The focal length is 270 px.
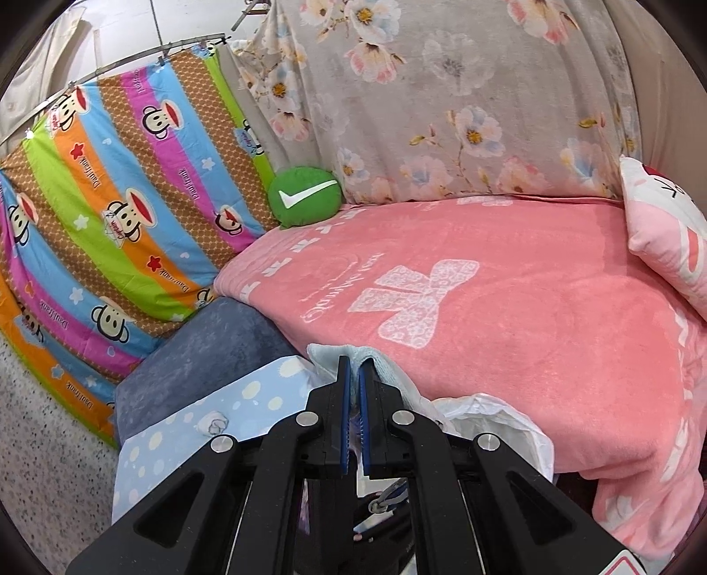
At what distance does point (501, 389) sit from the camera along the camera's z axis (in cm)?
32.7

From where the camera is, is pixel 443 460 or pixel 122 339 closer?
pixel 443 460

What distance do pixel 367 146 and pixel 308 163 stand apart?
0.389 m

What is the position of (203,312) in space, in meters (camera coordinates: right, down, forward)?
(-0.660, 0.066, 1.056)

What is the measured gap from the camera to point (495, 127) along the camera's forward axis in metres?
0.611

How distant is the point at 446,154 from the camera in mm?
791

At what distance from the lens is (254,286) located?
2.901ft

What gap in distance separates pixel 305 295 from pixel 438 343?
0.393 metres

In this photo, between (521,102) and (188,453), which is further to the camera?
(521,102)

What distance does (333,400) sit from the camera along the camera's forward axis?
9.3 cm

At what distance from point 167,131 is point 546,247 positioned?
4.446 ft

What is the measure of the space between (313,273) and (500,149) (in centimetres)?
69.9

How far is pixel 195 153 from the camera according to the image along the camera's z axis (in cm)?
89.0

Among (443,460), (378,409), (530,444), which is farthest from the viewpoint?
(530,444)

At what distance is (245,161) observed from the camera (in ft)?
3.568

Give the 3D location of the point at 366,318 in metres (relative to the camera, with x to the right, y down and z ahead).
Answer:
(0.023, 0.042, 0.548)

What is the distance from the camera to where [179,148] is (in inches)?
32.51

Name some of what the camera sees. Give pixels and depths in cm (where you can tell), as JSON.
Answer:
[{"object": "pink pillow", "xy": [672, 239]}, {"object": "green cushion", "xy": [305, 197], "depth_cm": 120.0}, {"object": "light blue cloth", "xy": [389, 372], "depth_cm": 12.2}]
